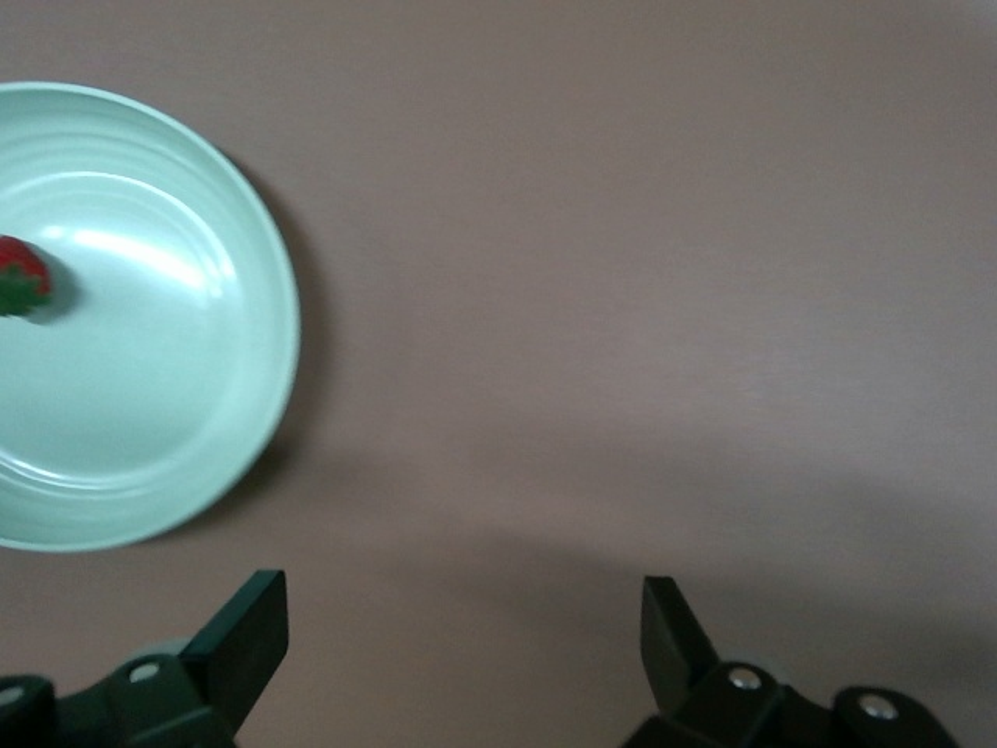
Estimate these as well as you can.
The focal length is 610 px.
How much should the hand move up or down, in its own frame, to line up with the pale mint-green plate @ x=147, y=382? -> up by 2.0 inches
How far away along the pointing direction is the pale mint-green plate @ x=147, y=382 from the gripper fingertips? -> ~4.7 inches
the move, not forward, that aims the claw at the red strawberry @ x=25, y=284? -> left by 7.5 inches, up by 3.7 inches
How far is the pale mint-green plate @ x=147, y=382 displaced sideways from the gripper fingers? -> left by 6.1 inches
